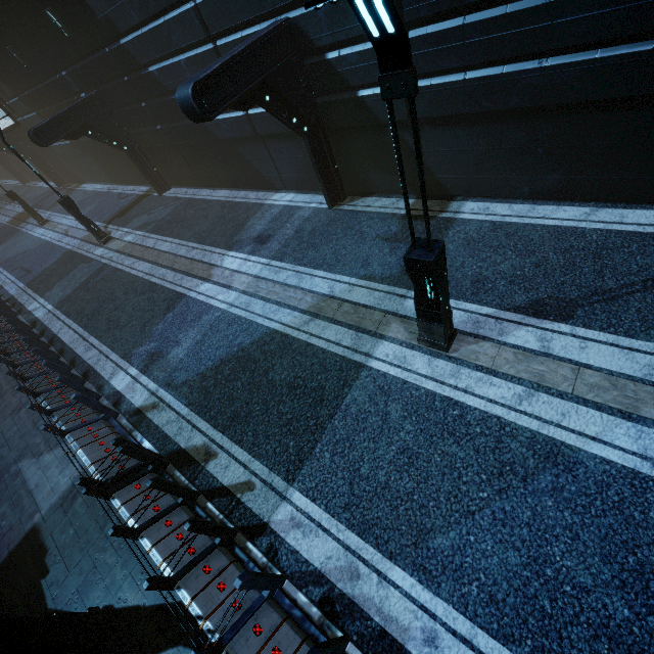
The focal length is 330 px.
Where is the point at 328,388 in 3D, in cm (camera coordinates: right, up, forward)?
(3, -133, 702)

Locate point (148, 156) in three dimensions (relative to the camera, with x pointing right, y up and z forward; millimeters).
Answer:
(-9534, 9097, 17484)

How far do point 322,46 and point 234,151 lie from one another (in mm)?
6376

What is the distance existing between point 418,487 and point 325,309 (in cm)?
468

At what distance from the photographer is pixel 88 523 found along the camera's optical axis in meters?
6.98

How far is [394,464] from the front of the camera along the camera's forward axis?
565cm

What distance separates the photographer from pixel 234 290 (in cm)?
1042

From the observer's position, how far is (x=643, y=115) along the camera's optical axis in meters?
6.09

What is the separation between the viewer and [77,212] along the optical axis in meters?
15.3

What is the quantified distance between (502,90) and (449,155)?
1951mm

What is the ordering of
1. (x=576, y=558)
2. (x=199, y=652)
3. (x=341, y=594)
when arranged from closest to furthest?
(x=199, y=652) → (x=576, y=558) → (x=341, y=594)

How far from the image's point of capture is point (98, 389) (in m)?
9.63

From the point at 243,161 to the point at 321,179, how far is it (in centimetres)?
483

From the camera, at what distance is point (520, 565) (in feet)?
14.3

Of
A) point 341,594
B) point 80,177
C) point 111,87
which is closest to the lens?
point 341,594

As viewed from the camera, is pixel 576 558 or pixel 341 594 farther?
pixel 341 594

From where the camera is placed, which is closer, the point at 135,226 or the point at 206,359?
the point at 206,359

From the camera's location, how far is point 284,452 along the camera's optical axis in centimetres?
648

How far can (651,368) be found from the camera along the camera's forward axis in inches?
206

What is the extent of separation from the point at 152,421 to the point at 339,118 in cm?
961

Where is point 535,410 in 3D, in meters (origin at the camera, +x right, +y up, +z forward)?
(3.47, -1.38, 5.43)

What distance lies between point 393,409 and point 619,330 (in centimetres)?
418

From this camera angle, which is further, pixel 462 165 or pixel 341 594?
pixel 462 165
